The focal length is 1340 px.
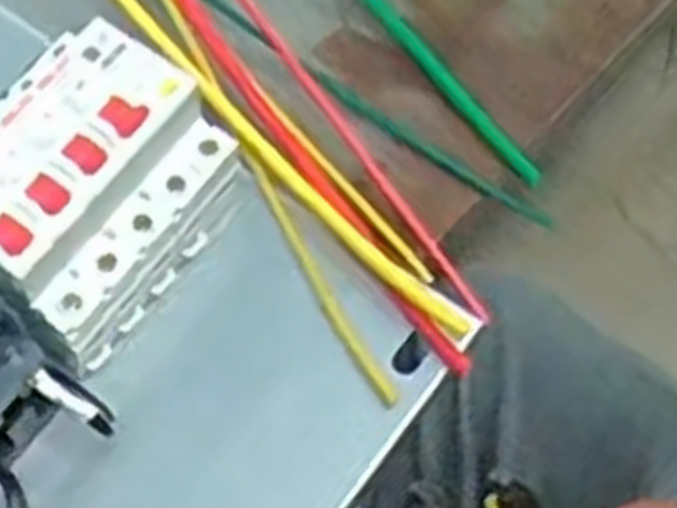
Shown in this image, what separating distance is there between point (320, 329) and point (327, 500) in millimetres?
60

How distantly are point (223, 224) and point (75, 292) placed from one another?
0.071 metres

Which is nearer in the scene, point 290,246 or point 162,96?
point 162,96

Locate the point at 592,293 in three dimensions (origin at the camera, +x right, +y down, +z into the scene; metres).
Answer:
(0.228, 0.036, 1.220)

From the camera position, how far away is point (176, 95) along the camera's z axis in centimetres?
43.7

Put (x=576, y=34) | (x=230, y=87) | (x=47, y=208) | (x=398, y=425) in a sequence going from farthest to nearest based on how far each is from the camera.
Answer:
1. (x=576, y=34)
2. (x=230, y=87)
3. (x=398, y=425)
4. (x=47, y=208)

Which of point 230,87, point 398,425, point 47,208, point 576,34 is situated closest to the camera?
point 47,208

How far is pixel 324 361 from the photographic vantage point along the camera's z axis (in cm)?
47.9

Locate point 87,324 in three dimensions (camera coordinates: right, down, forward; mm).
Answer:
(-81, 23, 428)

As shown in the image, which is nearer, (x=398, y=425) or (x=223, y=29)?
(x=398, y=425)

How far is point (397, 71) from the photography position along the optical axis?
542 millimetres

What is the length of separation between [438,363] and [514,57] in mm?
159

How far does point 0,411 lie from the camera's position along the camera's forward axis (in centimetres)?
41.8

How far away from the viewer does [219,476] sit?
1.576 feet

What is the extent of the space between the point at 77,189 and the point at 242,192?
90mm

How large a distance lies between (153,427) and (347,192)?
11.5 cm

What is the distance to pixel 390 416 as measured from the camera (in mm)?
469

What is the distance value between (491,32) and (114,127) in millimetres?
205

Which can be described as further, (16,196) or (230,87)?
(230,87)

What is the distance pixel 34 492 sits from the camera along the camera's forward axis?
47.4 centimetres

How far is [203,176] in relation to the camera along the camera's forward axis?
17.90 inches

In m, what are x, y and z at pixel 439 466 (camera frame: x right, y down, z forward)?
(0.049, 0.102, 0.648)

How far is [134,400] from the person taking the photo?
0.485 m
